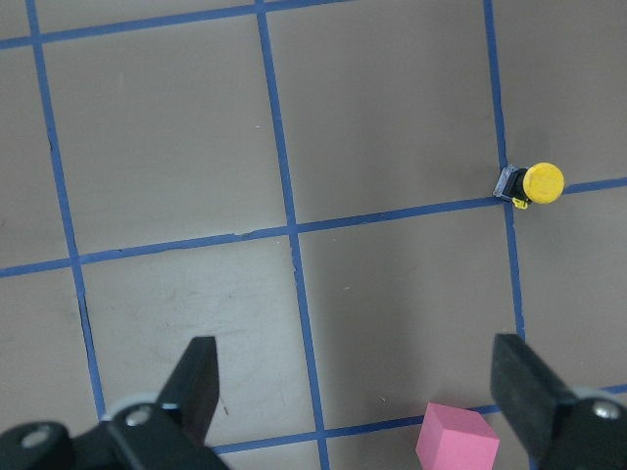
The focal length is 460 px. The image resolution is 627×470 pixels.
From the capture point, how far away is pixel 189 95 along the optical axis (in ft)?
1.587

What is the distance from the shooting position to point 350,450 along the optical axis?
1.705 feet

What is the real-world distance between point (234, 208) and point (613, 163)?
41.9 centimetres

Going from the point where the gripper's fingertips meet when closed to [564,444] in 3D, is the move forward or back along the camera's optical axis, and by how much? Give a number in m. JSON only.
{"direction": "back", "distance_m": 0.074}

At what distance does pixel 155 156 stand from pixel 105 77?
9.6 centimetres

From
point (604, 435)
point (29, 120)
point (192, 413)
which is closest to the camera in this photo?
point (604, 435)

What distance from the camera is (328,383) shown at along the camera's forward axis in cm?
51.3

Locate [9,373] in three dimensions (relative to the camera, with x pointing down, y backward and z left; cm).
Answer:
(15.4, -50.0, 34.2)

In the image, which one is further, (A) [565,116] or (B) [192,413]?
(A) [565,116]

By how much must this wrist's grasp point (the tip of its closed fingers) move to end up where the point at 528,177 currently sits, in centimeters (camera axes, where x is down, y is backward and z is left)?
(-9.0, -26.5, -18.0)

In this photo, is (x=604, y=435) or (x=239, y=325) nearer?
(x=604, y=435)

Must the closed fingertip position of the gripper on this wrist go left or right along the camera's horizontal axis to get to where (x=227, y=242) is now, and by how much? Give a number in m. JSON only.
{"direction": "left", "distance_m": 0.113}

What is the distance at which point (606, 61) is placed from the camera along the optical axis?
1.623ft

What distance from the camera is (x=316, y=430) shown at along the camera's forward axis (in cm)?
51.6

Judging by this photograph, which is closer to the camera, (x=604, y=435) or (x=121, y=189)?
(x=604, y=435)

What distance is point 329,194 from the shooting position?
496mm

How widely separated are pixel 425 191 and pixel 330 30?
198 millimetres

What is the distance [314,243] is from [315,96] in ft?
0.516

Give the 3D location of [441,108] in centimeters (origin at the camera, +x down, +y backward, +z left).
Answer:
(-13.5, -49.3, -12.9)

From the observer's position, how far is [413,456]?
52.2cm

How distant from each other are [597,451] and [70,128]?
0.531m

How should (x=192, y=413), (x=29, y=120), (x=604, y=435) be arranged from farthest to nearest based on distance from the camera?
(x=29, y=120)
(x=192, y=413)
(x=604, y=435)

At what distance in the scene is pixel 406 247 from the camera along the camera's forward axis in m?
0.504

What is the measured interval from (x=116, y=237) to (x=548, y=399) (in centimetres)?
47.4

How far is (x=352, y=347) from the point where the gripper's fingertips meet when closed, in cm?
36.3

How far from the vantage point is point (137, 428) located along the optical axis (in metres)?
0.095

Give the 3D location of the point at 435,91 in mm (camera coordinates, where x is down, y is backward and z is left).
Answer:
(-152, -492, -122)
